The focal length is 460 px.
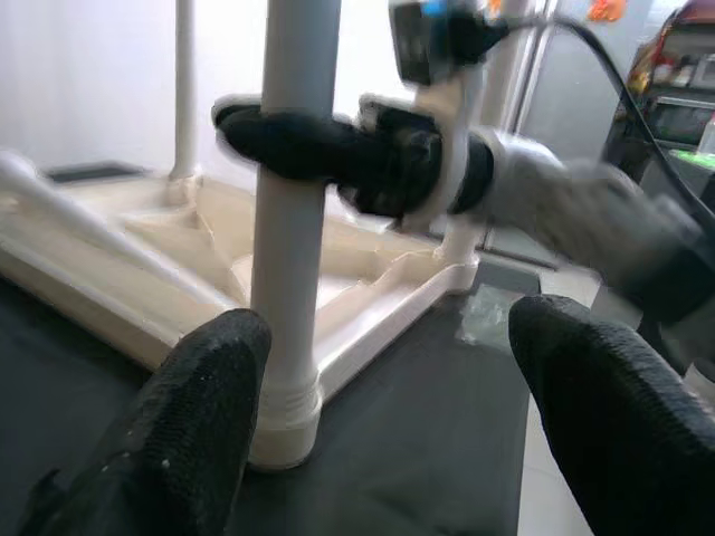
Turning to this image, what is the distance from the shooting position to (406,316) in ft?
1.41

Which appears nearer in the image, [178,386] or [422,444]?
[178,386]

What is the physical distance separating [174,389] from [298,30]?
0.568 feet

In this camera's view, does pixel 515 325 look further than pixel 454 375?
No

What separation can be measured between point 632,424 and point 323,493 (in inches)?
9.12

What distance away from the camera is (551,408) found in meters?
0.08

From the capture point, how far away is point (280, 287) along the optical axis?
232 millimetres

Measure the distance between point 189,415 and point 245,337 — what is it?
23 mm

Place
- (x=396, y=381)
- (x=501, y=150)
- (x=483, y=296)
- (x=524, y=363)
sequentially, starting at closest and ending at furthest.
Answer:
(x=524, y=363)
(x=501, y=150)
(x=396, y=381)
(x=483, y=296)

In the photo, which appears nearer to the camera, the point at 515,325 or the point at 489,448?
the point at 515,325

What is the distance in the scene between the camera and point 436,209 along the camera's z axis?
0.794ft

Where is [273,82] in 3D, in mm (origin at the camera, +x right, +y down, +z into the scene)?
(-39, -82, 204)

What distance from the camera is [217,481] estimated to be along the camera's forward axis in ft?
0.22

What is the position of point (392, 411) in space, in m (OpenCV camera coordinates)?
(0.025, 0.108, 0.336)

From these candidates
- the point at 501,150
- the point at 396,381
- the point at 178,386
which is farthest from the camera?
the point at 396,381

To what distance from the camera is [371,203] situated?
240 mm

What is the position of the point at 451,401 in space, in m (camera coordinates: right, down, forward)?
(0.073, 0.107, 0.358)

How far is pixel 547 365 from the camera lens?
0.08 m

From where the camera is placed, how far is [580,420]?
0.244ft

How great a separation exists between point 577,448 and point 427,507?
22.3cm

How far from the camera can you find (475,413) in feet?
1.15

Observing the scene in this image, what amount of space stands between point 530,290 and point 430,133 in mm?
433

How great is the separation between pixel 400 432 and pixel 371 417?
0.076ft
